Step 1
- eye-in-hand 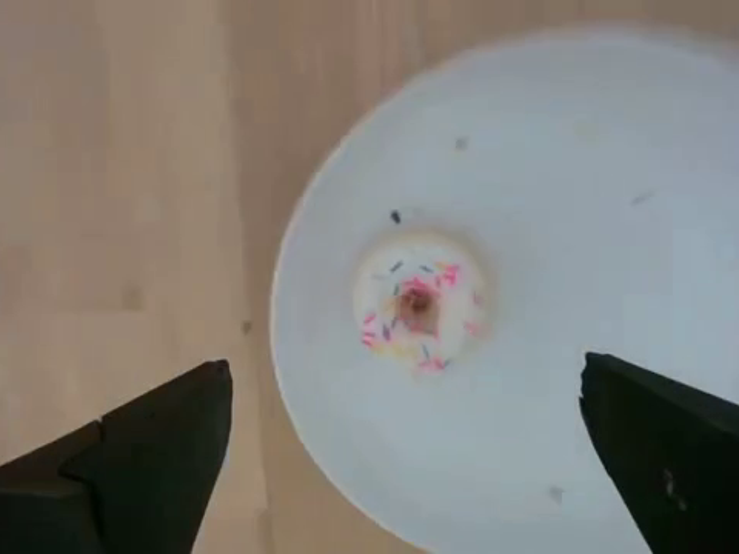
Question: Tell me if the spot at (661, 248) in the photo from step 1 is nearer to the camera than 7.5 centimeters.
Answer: nope

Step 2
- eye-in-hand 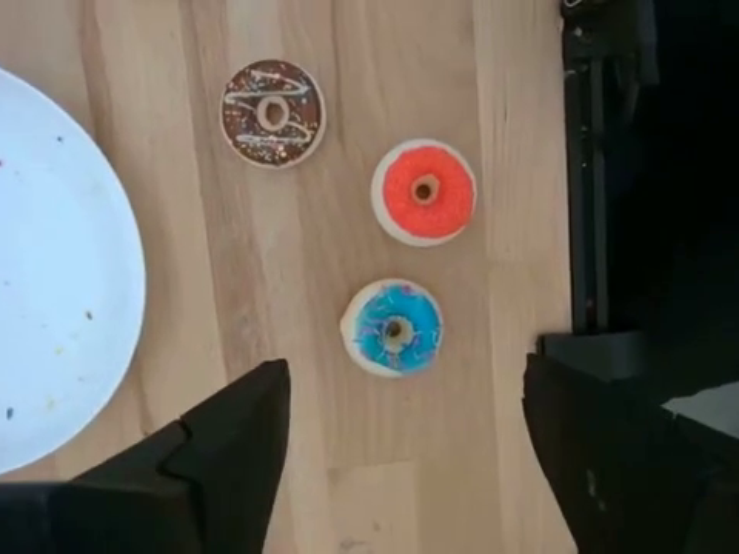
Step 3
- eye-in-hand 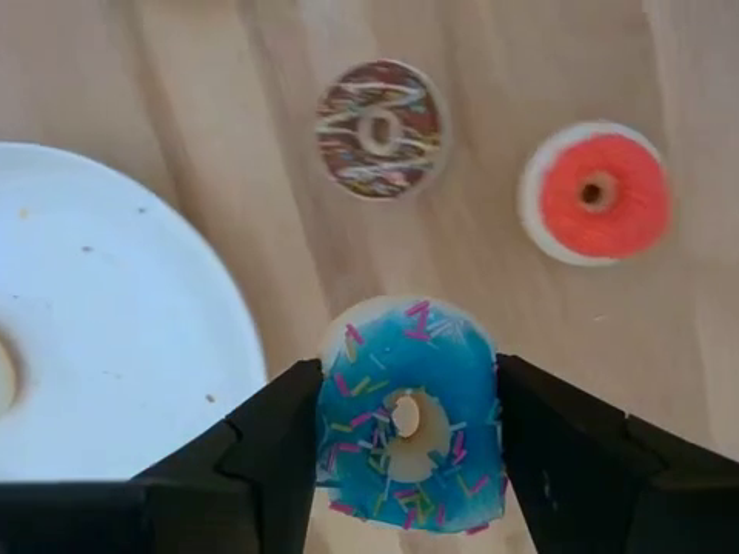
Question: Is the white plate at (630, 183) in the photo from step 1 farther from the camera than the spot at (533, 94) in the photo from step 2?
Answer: nope

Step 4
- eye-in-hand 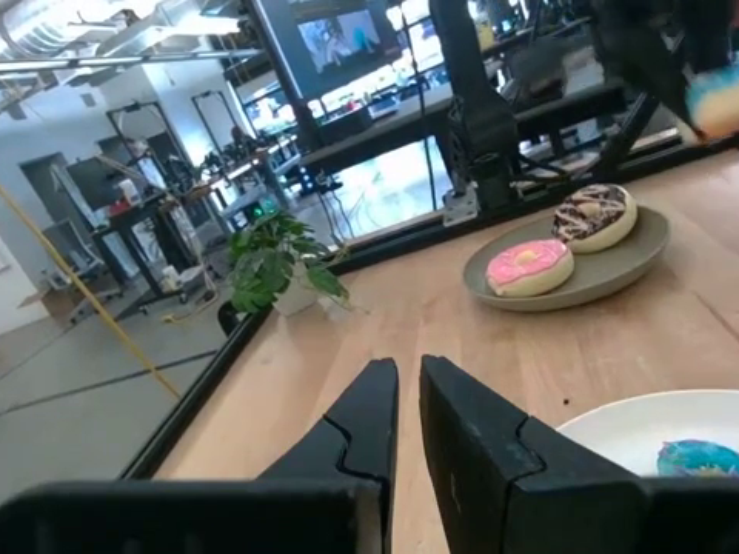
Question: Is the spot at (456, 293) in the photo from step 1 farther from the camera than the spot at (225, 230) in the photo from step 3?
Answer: nope

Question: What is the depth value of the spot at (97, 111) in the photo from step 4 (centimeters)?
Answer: 441.7 centimeters

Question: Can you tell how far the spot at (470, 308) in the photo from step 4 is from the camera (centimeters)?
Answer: 51.7 centimeters

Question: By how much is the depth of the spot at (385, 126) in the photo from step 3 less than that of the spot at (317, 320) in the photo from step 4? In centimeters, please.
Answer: 47.2 centimeters

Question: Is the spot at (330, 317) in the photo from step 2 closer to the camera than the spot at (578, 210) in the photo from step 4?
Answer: yep

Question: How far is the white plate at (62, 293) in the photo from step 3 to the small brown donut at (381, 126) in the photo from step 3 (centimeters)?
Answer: 15.4 centimeters

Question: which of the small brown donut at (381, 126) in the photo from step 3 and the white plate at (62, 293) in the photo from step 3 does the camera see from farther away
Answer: the white plate

